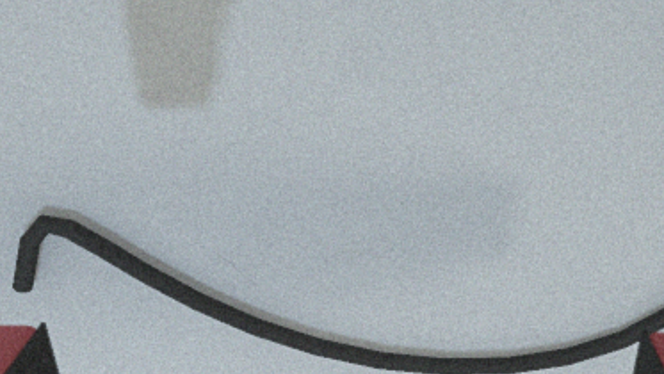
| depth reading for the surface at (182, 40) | 16.6 cm |
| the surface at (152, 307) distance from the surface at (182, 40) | 7.8 cm |
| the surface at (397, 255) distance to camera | 19.0 cm |
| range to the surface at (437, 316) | 19.9 cm |
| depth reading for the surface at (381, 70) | 16.5 cm |
